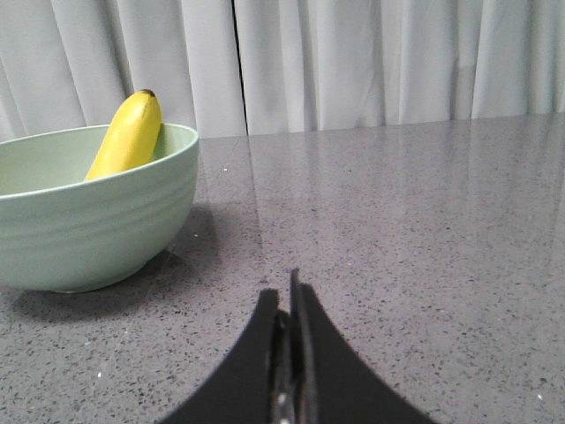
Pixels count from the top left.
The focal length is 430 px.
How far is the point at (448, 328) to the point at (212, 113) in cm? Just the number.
59.6

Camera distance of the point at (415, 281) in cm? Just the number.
30.0

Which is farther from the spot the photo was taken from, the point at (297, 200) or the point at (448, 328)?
point at (297, 200)

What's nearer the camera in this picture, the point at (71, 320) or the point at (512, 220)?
point at (71, 320)

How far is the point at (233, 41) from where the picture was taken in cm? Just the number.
71.2

